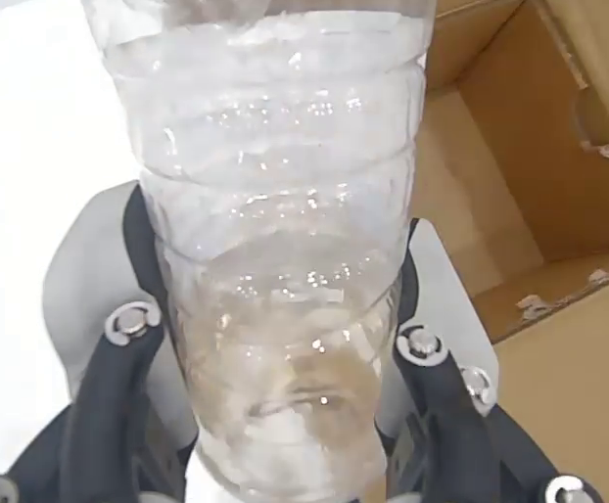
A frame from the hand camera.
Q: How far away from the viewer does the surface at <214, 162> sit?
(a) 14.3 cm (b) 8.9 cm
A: (b) 8.9 cm
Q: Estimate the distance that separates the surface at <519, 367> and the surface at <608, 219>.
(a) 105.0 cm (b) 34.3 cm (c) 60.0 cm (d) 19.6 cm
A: (d) 19.6 cm
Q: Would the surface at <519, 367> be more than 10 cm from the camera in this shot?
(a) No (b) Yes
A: (b) Yes
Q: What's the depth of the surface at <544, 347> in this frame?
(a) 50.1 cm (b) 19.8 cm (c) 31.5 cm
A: (c) 31.5 cm
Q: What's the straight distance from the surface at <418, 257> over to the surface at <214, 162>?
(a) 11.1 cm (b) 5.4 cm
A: (b) 5.4 cm
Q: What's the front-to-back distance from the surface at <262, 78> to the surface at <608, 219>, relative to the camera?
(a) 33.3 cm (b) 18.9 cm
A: (a) 33.3 cm
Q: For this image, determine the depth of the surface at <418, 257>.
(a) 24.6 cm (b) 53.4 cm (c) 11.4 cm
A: (c) 11.4 cm
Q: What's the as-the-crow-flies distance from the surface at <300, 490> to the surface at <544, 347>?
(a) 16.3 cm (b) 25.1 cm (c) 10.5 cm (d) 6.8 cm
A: (b) 25.1 cm
